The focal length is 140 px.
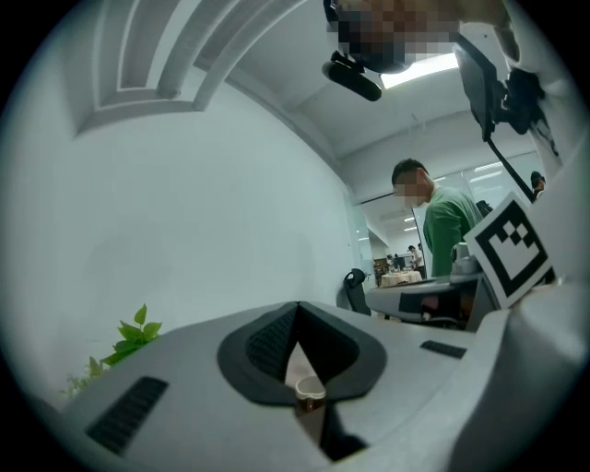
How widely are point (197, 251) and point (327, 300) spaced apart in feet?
3.136

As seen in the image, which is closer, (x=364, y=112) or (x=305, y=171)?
(x=305, y=171)

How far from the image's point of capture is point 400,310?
113 millimetres

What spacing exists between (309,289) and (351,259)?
0.782 m

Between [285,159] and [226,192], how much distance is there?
524 mm

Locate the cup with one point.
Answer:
[309, 395]

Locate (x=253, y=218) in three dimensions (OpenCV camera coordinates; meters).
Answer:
(-0.198, -0.074, 0.642)

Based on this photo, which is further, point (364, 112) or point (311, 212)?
point (364, 112)

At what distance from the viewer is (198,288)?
41.6 centimetres

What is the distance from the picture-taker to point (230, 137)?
22.87 inches

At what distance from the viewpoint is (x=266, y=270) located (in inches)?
25.79

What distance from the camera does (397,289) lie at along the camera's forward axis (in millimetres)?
125

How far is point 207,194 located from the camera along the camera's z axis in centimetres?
48.8

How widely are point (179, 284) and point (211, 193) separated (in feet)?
1.189

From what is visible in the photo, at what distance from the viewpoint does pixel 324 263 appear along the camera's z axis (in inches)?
40.94

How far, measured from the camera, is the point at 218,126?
53.0cm

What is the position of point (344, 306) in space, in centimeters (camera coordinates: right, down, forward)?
(46.4, 68.8, 119.5)

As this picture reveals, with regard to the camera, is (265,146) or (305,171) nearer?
(265,146)
